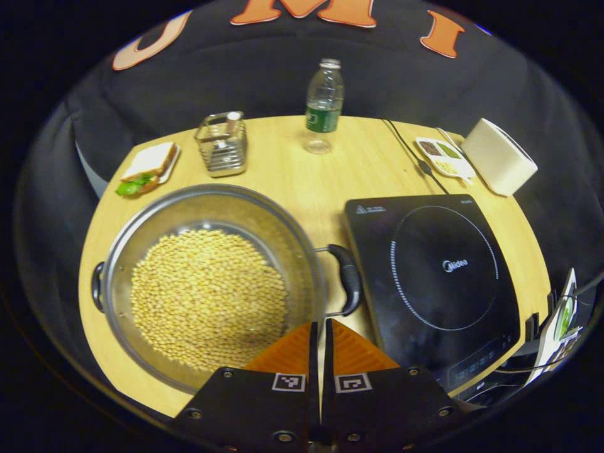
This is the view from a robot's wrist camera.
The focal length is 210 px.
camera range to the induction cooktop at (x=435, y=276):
0.173 m
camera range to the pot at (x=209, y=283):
0.208 m
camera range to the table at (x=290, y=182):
0.318 m
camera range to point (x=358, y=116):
0.517 m
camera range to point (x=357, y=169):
0.338 m
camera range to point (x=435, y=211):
0.221 m
